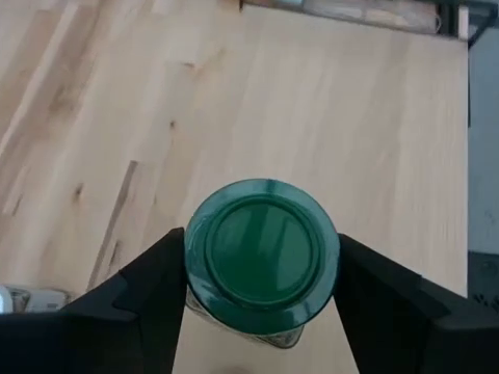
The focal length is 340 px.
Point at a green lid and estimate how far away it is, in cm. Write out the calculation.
Pixel: (260, 255)
Edges: (188, 224), (334, 289)
Size in the image = √((334 − 188)² + (289 − 224)²) = 160 px
True size ≈ 4.4 cm
Distance from the camera = focal length × true size / size in the image = 340 × 4.4 / 160 = 9.4 cm
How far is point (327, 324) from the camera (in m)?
0.22
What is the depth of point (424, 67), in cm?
27.9
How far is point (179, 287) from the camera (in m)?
0.09
